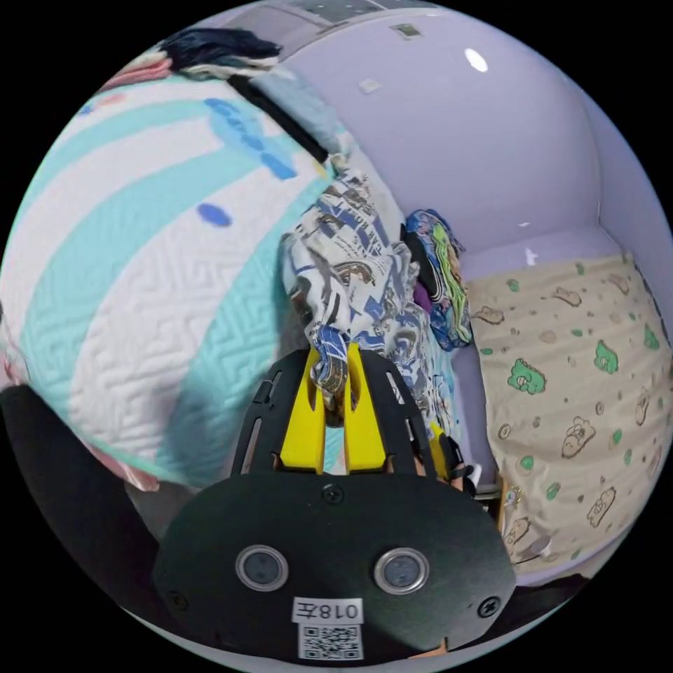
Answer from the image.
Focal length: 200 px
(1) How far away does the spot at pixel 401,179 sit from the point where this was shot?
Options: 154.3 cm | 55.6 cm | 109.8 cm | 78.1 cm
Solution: 109.8 cm
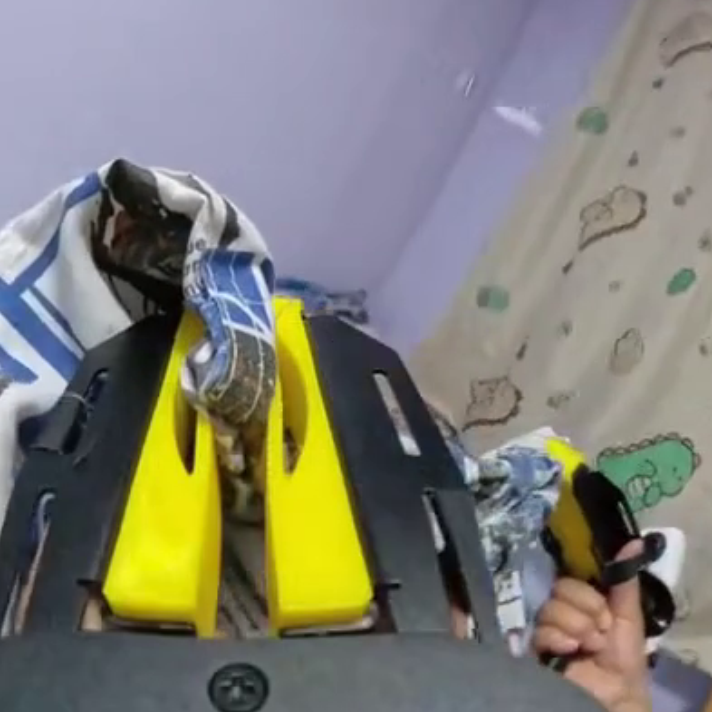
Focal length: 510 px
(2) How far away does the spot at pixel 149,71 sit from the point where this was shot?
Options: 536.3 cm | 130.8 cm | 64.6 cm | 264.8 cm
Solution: 130.8 cm
